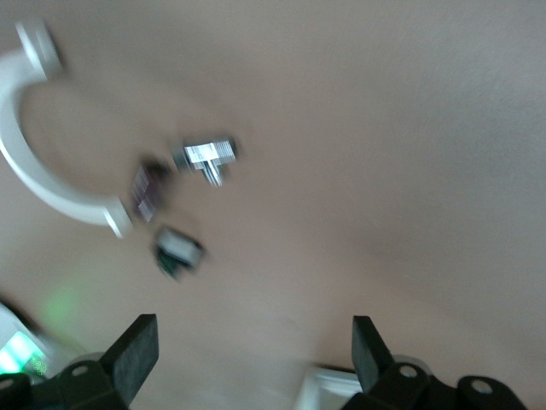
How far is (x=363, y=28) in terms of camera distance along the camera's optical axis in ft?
0.81

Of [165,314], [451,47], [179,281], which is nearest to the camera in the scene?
[451,47]

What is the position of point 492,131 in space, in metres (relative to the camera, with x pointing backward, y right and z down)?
(-0.277, 0.183, -0.065)

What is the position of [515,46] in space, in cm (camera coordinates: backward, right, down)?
(-24.1, 17.6, -11.9)

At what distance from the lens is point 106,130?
1.055 feet

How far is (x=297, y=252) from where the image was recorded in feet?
1.25

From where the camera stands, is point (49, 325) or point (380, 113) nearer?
point (380, 113)

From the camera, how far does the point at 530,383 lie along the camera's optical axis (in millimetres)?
470

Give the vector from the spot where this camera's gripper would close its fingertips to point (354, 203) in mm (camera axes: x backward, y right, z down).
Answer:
(-170, 90, -67)

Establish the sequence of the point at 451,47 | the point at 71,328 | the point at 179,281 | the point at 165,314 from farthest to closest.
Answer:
1. the point at 71,328
2. the point at 165,314
3. the point at 179,281
4. the point at 451,47

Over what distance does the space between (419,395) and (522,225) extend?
1.016ft

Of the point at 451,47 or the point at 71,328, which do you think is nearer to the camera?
the point at 451,47

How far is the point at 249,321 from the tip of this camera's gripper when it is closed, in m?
0.32

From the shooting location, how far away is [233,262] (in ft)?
1.32

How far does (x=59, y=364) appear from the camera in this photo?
60.4 centimetres

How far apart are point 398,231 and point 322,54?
0.19 metres

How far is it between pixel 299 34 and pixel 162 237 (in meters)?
0.25

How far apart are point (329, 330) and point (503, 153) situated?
0.30m

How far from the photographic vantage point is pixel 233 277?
0.42 metres

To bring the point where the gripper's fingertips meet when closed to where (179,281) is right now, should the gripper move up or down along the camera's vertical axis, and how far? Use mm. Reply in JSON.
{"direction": "down", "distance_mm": 34}

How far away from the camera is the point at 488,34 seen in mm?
239

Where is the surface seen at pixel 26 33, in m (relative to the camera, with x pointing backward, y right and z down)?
(-0.260, -0.198, -0.138)

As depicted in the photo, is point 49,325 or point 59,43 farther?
point 49,325

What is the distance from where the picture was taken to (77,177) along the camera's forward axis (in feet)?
1.18

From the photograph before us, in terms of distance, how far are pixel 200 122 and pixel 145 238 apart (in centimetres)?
17.3

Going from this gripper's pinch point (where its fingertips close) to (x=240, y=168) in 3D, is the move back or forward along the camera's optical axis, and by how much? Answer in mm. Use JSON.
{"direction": "forward", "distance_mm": 163}

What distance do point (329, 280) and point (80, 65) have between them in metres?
0.34
